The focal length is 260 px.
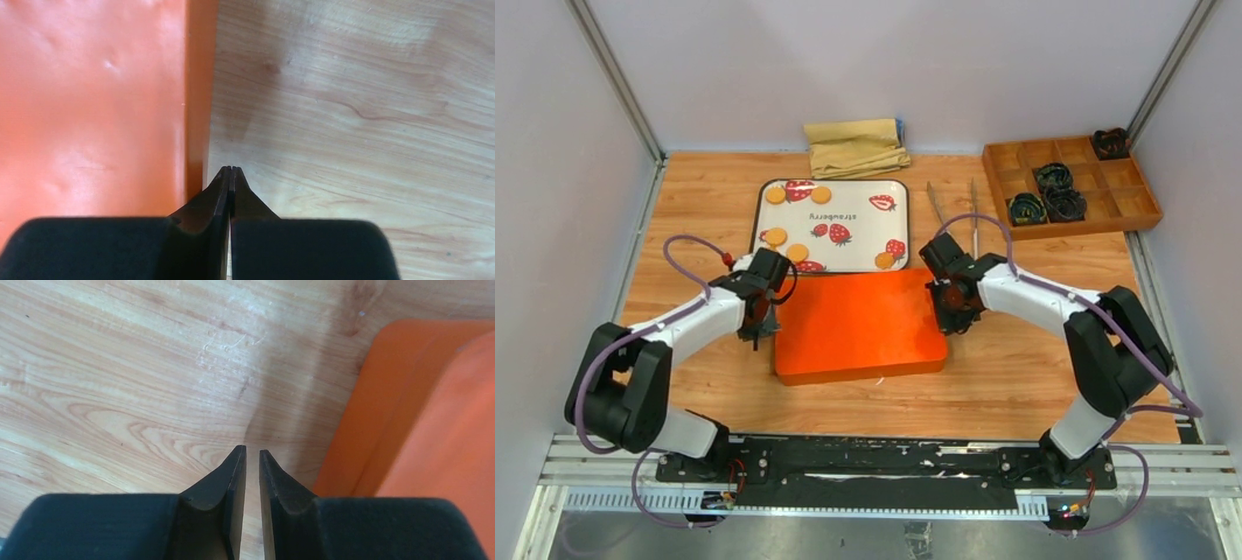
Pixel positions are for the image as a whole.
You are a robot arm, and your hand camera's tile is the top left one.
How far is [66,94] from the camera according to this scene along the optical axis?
13.8cm

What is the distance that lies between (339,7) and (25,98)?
171 mm

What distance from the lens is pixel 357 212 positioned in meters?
0.19

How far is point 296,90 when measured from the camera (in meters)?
0.14

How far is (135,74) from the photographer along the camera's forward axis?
0.13 metres

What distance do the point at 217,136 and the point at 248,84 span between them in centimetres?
3.8

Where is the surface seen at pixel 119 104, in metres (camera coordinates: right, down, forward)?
(-0.069, -0.019, 0.138)

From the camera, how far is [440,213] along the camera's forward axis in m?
0.19

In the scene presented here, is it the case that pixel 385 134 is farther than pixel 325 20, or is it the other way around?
pixel 385 134

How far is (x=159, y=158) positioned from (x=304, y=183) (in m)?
0.10

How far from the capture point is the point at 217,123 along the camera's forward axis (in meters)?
0.15

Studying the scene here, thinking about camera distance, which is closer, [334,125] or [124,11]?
[124,11]

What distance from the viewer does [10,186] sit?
0.555ft

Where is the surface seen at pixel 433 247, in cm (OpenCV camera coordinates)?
(14.9, 8.6, 21.1)

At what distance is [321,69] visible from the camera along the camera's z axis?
0.13m

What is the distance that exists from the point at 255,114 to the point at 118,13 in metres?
0.08

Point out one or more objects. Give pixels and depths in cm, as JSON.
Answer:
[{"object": "box", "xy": [78, 97], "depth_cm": 13.9}]

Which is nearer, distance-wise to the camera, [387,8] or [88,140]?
[387,8]
